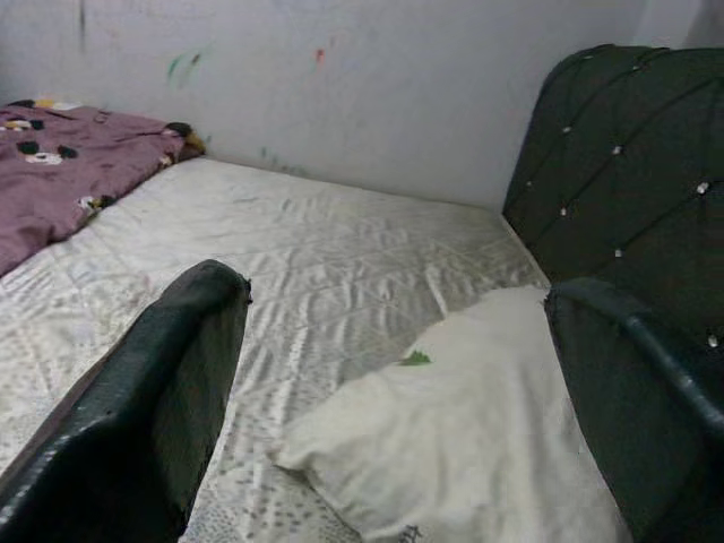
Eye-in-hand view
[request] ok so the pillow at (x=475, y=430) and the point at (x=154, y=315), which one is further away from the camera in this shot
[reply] The pillow at (x=475, y=430) is deeper.
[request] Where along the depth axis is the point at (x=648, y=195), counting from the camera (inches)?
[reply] The depth is 33in.
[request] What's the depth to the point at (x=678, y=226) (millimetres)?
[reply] Approximately 756mm.
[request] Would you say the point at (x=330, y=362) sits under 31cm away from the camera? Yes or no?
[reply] no
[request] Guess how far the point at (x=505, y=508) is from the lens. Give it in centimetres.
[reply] About 39cm from the camera.
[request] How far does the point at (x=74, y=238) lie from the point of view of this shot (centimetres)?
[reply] The camera is 92cm from the point at (x=74, y=238).
